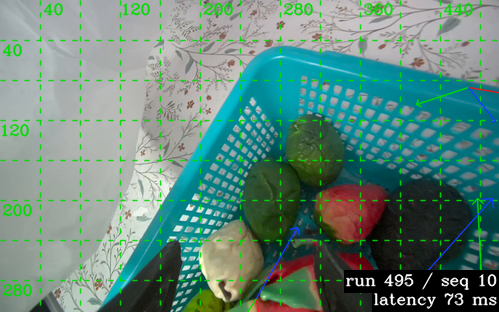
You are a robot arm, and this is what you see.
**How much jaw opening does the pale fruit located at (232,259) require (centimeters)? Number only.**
5.8

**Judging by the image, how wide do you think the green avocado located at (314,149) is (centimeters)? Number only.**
5.6

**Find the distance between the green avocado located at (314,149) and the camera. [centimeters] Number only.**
16.8

